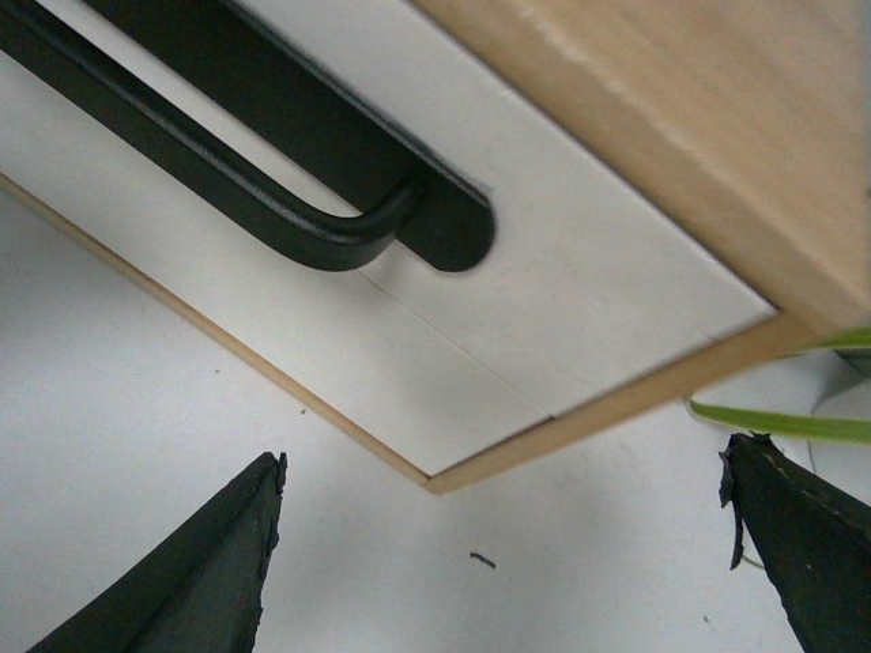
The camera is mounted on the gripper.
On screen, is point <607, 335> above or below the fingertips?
above

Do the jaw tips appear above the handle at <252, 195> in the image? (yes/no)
no

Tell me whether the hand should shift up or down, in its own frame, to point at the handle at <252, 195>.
up

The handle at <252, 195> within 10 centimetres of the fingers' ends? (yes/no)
yes

